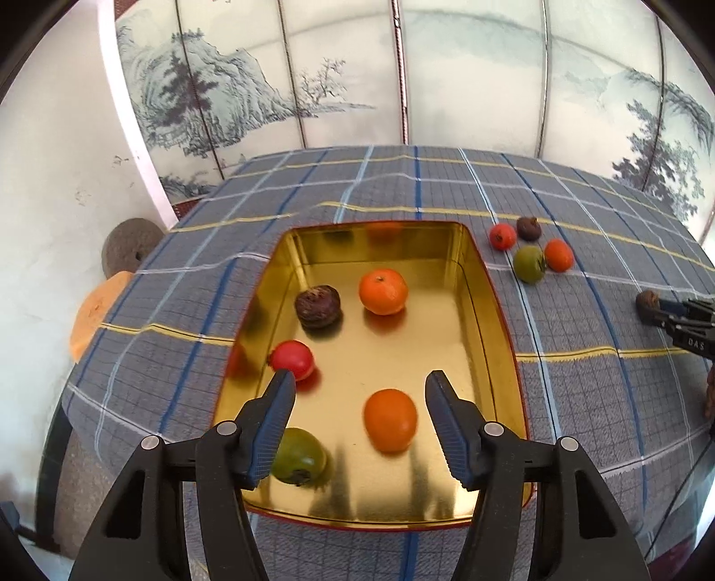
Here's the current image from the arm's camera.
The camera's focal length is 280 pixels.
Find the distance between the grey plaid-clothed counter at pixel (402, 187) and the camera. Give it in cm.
40 centimeters
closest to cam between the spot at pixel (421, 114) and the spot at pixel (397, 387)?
The spot at pixel (397, 387)
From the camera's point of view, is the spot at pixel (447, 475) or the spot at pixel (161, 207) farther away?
The spot at pixel (161, 207)
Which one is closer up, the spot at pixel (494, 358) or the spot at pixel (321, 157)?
The spot at pixel (494, 358)
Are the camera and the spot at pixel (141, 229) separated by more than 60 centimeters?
Yes
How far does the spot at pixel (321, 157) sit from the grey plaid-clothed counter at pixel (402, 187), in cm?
27 centimeters
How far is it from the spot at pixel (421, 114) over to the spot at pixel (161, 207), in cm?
161 centimeters
